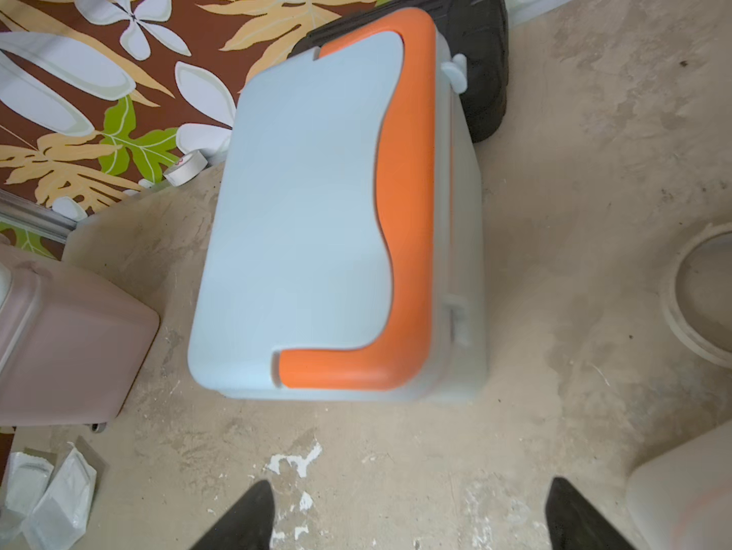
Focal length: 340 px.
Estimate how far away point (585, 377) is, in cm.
25.4
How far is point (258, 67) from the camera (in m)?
0.437
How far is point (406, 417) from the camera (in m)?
0.298
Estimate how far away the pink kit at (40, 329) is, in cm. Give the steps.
Actual size ~ 17.4 cm
Edges: (40, 257), (40, 425)
Apparent size = 425 - 257 = 168 px
Depth = focal length * actual size / apparent size = 340 * 17.4 / 168 = 35.2 cm
